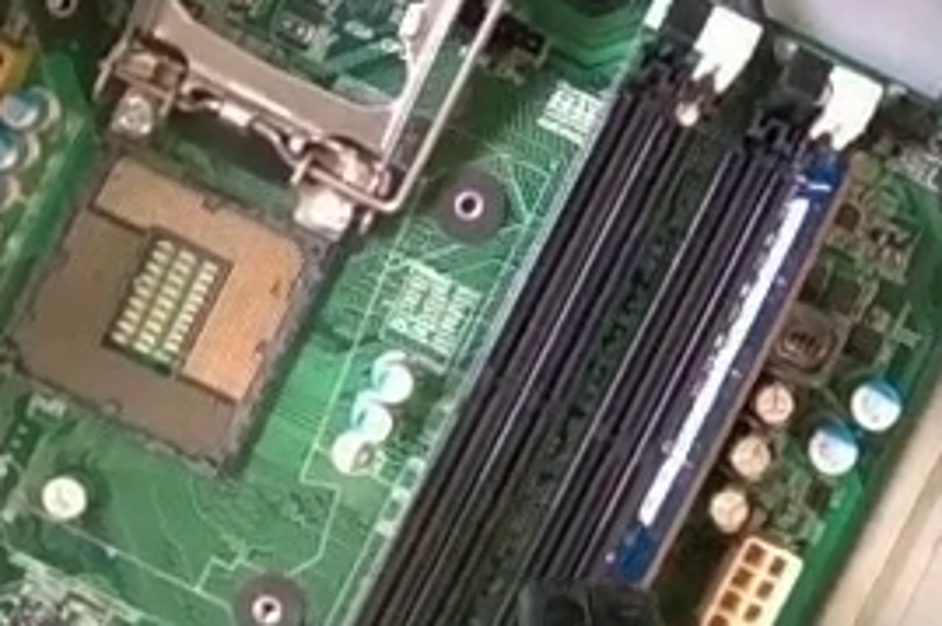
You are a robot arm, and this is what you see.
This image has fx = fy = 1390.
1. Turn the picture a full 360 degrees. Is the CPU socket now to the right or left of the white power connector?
left
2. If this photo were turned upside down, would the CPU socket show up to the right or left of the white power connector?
right
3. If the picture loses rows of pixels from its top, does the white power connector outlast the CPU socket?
yes
